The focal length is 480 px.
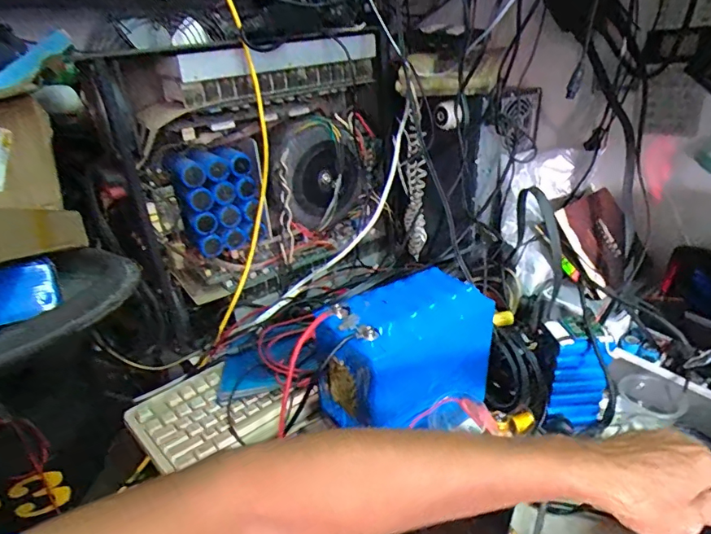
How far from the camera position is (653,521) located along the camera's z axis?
350 mm

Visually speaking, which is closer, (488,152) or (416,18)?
(488,152)

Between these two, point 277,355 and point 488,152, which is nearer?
point 277,355

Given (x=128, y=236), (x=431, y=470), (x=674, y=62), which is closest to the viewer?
(x=431, y=470)

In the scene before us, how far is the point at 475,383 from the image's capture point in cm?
57.8

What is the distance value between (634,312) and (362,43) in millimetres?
553

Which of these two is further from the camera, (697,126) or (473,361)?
(697,126)

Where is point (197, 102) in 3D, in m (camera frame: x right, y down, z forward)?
(-0.219, -0.227, 0.666)

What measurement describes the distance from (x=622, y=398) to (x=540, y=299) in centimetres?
17.3

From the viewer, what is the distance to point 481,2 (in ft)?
2.334

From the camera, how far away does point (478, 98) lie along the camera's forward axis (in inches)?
27.78

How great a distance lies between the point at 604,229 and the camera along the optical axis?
2.298 feet

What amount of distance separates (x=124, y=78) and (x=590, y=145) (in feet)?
2.214

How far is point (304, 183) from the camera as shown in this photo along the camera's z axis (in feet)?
2.565

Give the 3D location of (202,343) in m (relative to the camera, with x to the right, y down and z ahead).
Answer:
(-0.240, 0.121, 0.756)

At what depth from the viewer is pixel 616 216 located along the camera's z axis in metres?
0.712

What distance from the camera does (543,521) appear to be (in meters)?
0.474

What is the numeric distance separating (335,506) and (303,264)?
21.78 inches

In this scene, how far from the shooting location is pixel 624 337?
625 mm

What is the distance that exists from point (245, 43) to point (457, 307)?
17.24 inches

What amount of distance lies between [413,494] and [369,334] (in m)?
0.184

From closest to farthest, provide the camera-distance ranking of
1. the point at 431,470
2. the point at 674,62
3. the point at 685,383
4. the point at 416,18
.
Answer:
1. the point at 431,470
2. the point at 685,383
3. the point at 674,62
4. the point at 416,18

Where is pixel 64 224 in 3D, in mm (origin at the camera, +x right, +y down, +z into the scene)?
(-371, -55, 614)
